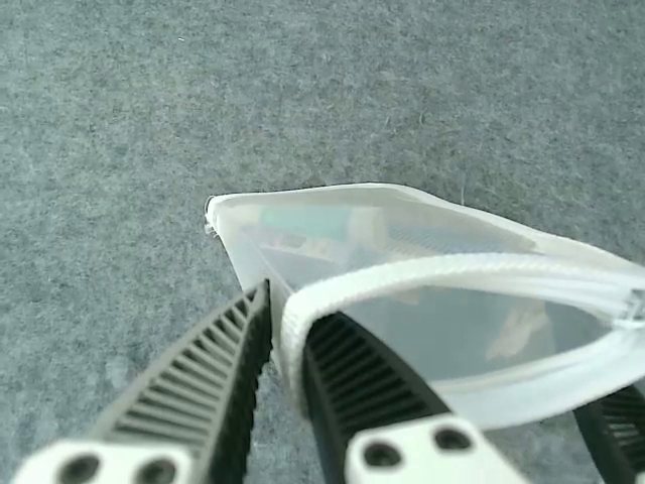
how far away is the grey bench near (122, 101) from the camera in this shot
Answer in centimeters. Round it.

30 cm

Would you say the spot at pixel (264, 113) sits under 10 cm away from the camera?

No

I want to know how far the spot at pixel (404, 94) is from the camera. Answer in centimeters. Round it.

33 cm

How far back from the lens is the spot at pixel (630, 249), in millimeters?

318 mm

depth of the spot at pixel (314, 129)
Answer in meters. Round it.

0.31 m

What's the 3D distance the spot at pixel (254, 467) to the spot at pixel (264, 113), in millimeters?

222 mm

